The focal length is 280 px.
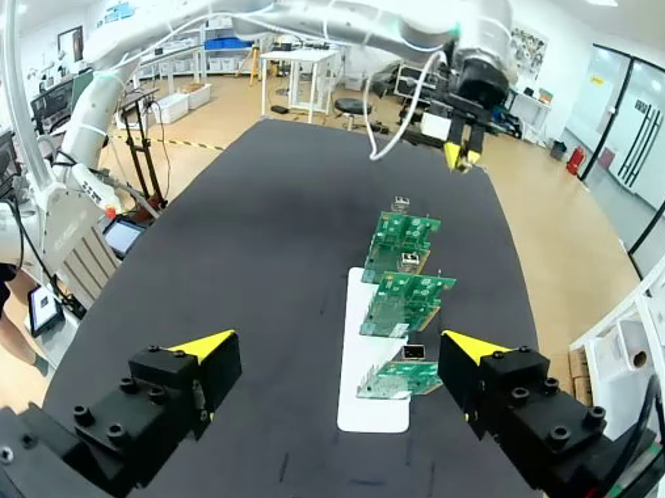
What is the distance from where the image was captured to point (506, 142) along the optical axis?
3.103m

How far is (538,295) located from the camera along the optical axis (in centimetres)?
137.7

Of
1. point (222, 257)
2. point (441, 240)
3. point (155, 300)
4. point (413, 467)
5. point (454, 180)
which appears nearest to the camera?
point (413, 467)

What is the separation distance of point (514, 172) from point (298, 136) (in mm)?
2793

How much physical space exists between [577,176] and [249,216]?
4713 mm

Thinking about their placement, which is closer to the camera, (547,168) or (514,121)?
(547,168)

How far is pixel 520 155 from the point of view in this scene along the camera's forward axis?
2.866m

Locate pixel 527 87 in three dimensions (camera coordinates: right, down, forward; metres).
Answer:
(3.157, -2.635, 3.098)

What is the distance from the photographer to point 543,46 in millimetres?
2486

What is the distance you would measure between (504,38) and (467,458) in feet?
1.992

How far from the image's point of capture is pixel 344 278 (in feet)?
1.302

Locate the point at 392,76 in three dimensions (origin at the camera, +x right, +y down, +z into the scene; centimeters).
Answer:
(78.1, -230.9, 313.3)

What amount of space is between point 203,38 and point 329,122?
3406mm

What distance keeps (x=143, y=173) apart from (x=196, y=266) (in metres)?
2.030

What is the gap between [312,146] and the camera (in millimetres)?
651

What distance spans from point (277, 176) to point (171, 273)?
29.2 cm

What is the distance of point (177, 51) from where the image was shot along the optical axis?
228.7cm

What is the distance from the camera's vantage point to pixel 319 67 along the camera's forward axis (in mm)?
2206

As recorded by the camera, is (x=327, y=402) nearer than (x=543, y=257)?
Yes

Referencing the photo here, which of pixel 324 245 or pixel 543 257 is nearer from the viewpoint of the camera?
pixel 324 245

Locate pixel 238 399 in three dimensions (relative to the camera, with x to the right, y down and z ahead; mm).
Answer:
(-107, 168, 265)

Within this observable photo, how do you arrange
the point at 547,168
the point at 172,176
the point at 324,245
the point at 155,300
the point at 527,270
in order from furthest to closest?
the point at 547,168
the point at 172,176
the point at 527,270
the point at 324,245
the point at 155,300

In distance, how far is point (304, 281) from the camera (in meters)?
0.387
